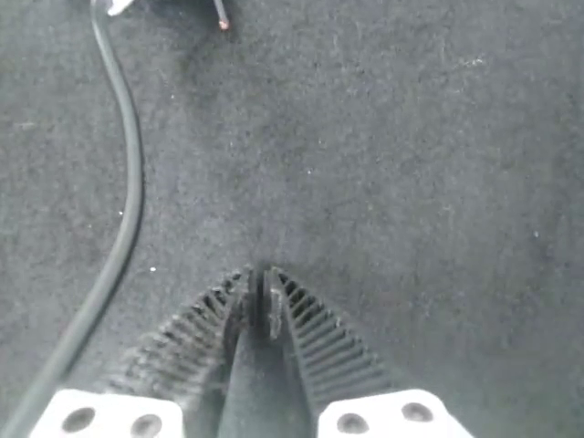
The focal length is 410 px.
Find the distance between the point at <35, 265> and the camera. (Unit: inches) 5.3 in
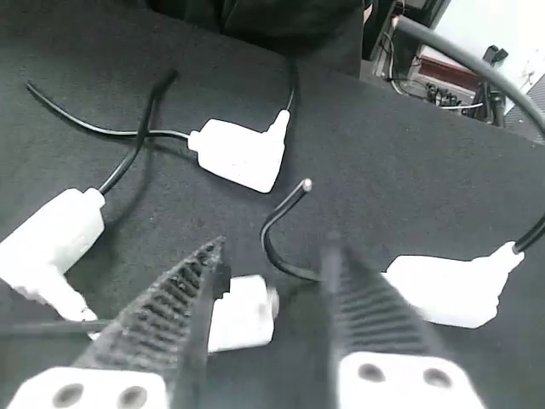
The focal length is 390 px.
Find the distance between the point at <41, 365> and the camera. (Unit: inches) 6.7 in
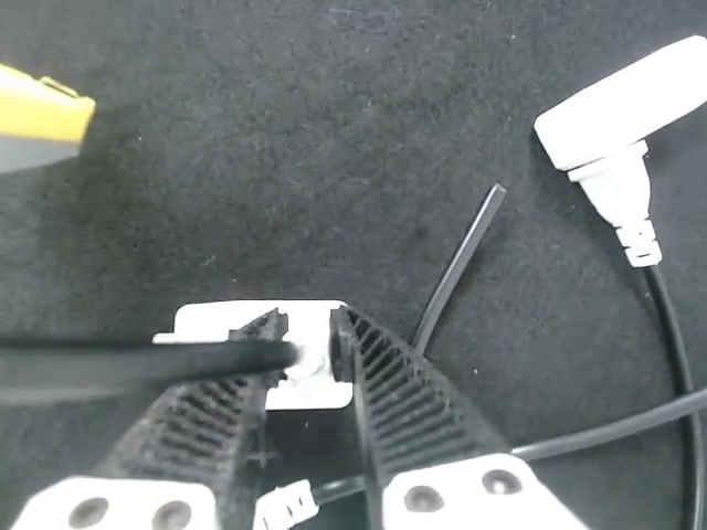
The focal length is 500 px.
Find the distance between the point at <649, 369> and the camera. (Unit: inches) 6.4 in
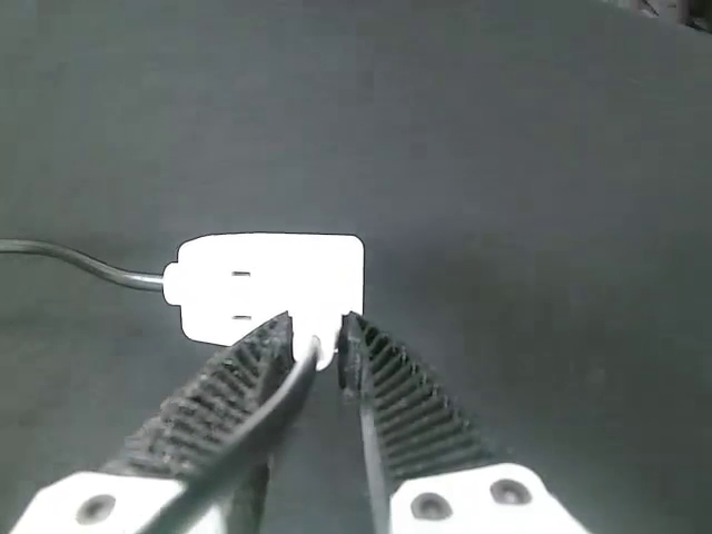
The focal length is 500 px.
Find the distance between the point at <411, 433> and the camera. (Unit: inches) 3.6 in
